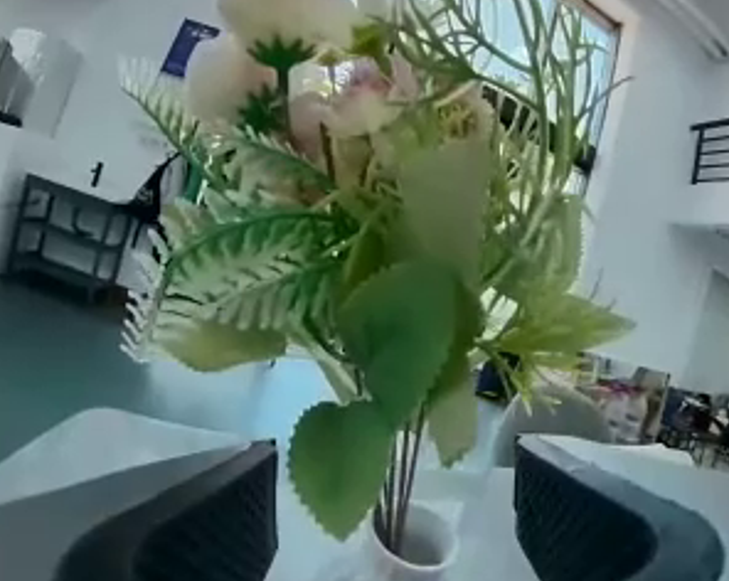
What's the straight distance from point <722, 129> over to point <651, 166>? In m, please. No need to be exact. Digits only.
1.27
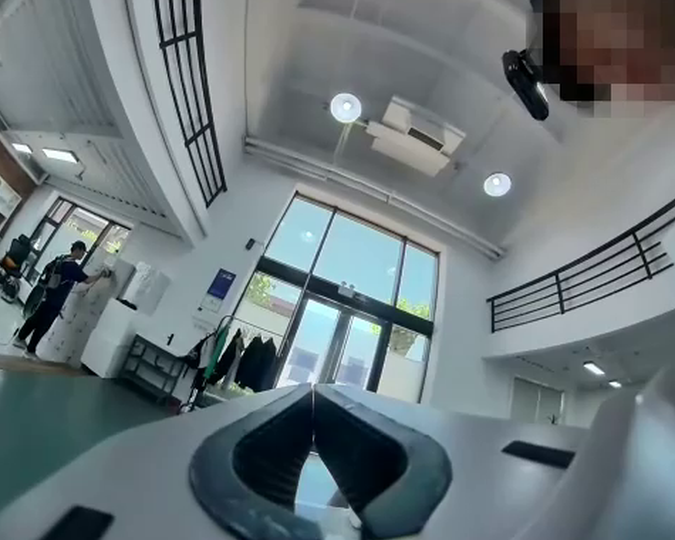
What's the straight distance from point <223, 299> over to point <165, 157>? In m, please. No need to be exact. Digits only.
2.13
